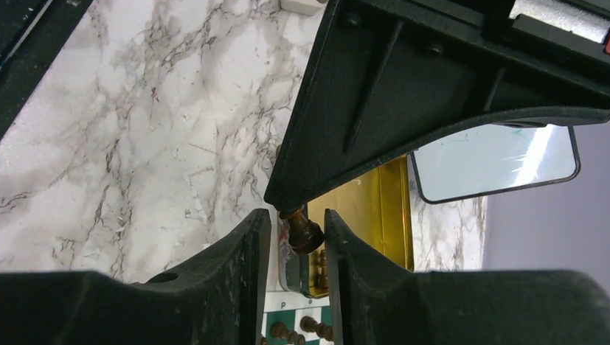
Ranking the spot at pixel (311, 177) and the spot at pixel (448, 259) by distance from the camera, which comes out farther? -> the spot at pixel (448, 259)
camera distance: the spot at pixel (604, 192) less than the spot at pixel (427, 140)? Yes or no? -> no
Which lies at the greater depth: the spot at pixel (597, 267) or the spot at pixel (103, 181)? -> the spot at pixel (597, 267)
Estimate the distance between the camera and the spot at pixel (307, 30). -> roughly 42.6 cm
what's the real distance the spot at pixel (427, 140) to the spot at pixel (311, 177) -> roughly 4.4 cm
